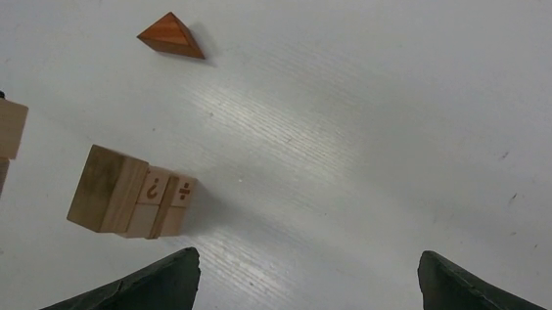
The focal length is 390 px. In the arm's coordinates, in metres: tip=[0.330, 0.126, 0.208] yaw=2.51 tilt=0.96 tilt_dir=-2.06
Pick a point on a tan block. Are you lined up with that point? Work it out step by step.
Tan block: pixel (14, 112)
Going straight down, the gripper lands at: (361, 247)
Error right in the image ≈ -0.162 m
Error up in the image ≈ 0.072 m
Image right, in the arm's axes = (cos(yaw), sin(yaw)) = (cos(2.51), sin(2.51)) = (-0.807, 0.590)
Image up, in the arm's axes = (-sin(yaw), cos(yaw)) = (-0.590, -0.807)
Move = error right * image right + error up * image up = -0.162 * (-0.807, 0.590) + 0.072 * (-0.590, -0.807) = (0.088, -0.154) m
New position = tip + move = (0.330, 0.126) + (0.088, -0.154) = (0.418, -0.028) m
Distance to move = sqrt(0.088^2 + (-0.154)^2) = 0.177 m
Lined up (within 0.02 m)? 0.177 >= 0.02, so no
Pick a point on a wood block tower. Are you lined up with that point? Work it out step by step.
Wood block tower: pixel (127, 198)
Going straight down, the gripper lands at: (361, 247)
Error right in the image ≈ -0.167 m
Error up in the image ≈ 0.037 m
Image right, in the arm's axes = (cos(yaw), sin(yaw)) = (cos(2.51), sin(2.51)) = (-0.807, 0.590)
Image up, in the arm's axes = (-sin(yaw), cos(yaw)) = (-0.590, -0.807)
Move = error right * image right + error up * image up = -0.167 * (-0.807, 0.590) + 0.037 * (-0.590, -0.807) = (0.113, -0.128) m
New position = tip + move = (0.330, 0.126) + (0.113, -0.128) = (0.443, -0.002) m
Distance to move = sqrt(0.113^2 + (-0.128)^2) = 0.171 m
Lined up (within 0.02 m)? 0.171 >= 0.02, so no
